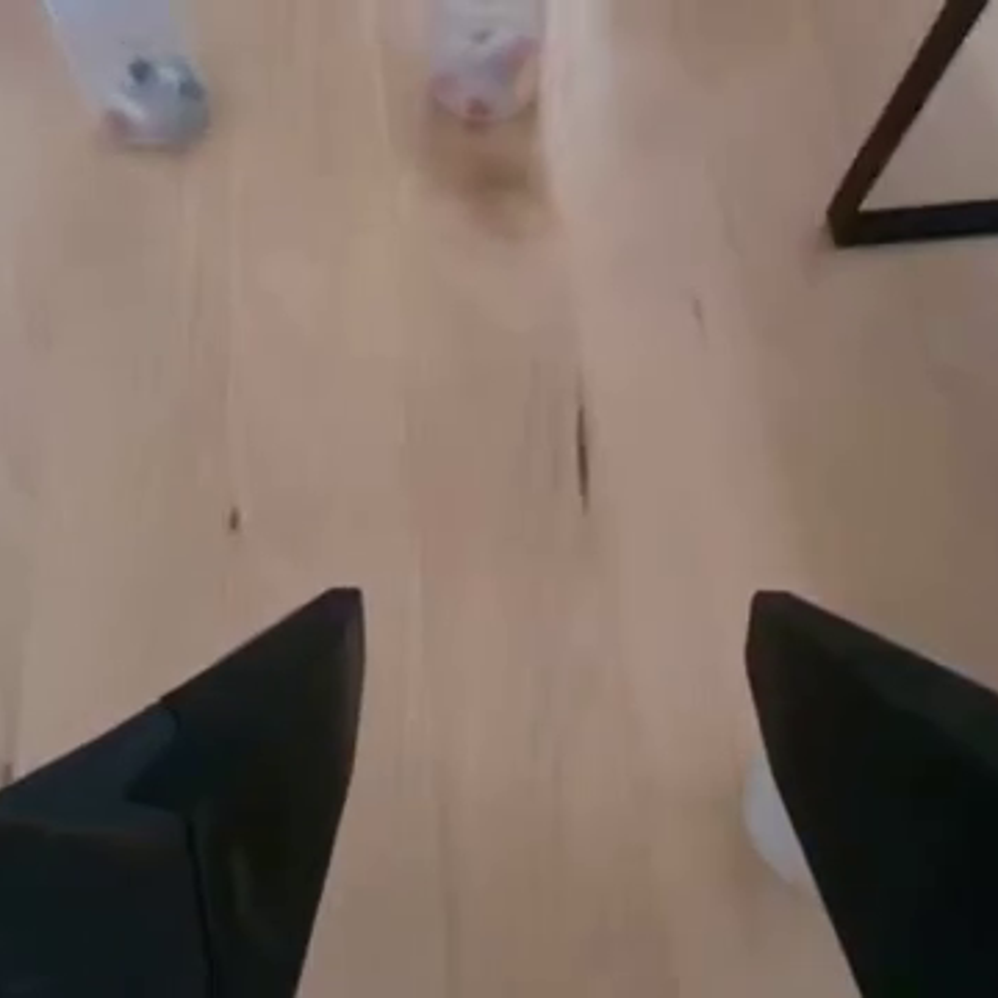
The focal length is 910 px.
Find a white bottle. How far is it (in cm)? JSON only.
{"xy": [494, 67], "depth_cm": 27.1}
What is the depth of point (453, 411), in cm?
23.3
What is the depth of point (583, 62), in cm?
28.2
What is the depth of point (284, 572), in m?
0.216
